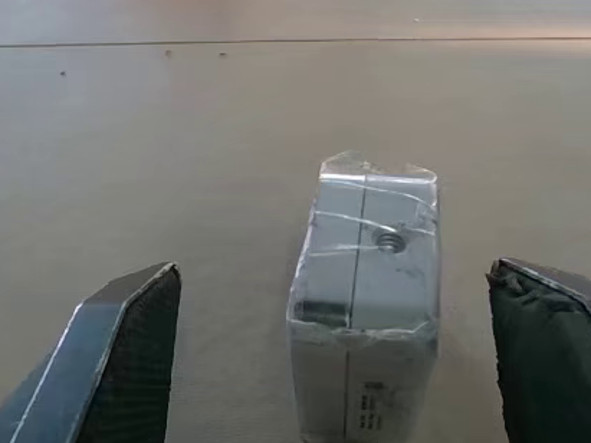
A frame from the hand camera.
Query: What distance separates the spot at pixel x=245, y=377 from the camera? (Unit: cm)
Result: 11.7 cm
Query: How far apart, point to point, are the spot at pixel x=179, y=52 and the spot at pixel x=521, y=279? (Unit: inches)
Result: 6.3 in
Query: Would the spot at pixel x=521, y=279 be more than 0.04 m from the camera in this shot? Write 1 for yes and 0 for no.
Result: 1
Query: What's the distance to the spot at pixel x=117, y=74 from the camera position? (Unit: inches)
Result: 8.0 in
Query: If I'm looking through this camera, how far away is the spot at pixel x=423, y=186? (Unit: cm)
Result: 11.5 cm
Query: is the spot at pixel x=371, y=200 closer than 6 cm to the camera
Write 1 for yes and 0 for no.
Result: 0
